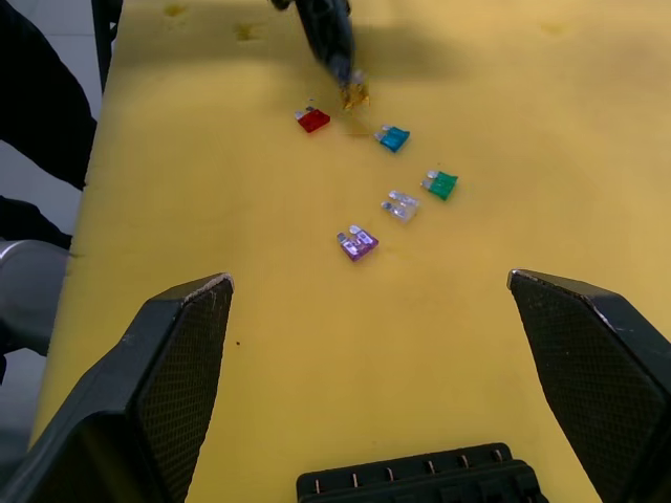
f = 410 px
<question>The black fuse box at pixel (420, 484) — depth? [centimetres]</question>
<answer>About 15.3 centimetres from the camera.</answer>
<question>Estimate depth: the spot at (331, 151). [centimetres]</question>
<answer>Maybe 25.9 centimetres.</answer>
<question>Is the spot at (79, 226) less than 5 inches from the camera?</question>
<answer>Nope.</answer>
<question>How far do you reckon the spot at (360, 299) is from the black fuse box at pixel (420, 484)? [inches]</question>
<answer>Close to 3.5 inches.</answer>
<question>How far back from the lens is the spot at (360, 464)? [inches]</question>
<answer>Approximately 6.6 inches.</answer>
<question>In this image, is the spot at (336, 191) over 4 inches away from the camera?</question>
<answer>Yep.</answer>
